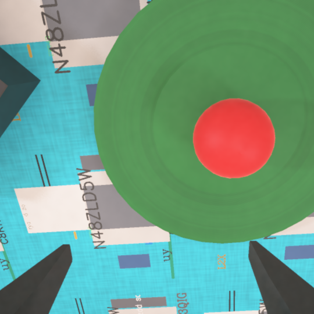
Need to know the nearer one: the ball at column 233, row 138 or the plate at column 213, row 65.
The ball is closer to the camera.

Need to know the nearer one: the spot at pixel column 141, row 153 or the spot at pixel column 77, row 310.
The spot at pixel column 141, row 153 is closer to the camera.

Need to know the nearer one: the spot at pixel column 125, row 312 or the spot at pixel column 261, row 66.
The spot at pixel column 261, row 66 is closer to the camera.

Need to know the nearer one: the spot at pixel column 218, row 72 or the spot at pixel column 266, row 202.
The spot at pixel column 218, row 72 is closer to the camera.

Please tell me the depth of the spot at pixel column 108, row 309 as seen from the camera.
The depth is 34.7 cm.

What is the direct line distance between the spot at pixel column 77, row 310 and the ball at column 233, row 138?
My estimate is 31.7 cm.

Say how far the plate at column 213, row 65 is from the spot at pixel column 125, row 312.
About 32.4 cm, straight-line.

